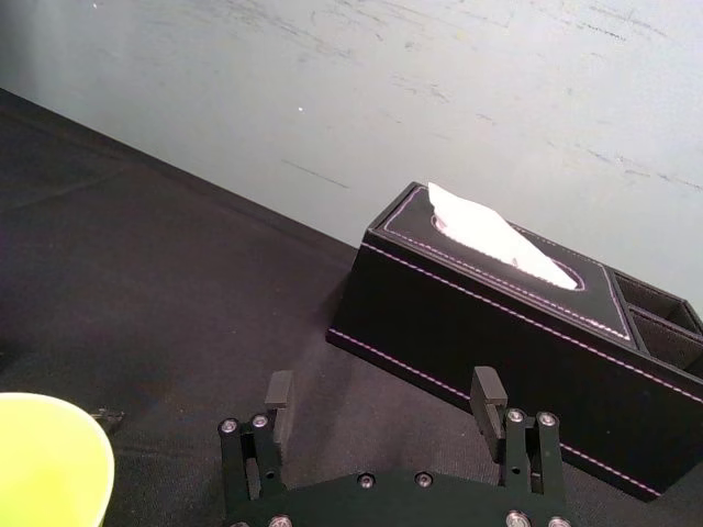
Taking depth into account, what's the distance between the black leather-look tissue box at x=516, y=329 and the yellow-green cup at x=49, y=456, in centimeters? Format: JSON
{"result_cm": 23.1}
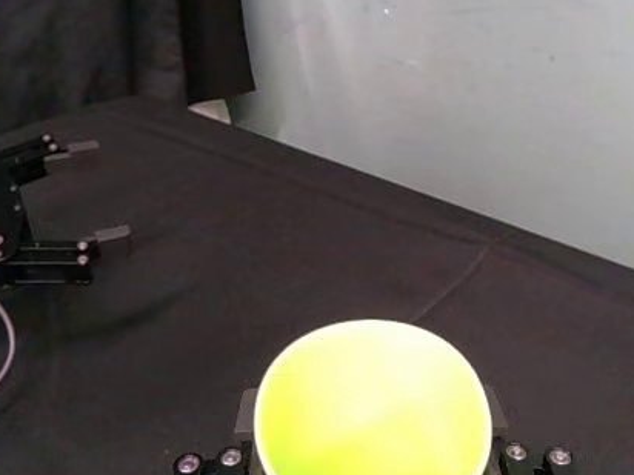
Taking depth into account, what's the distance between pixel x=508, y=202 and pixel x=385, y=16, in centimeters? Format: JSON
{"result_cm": 29.9}
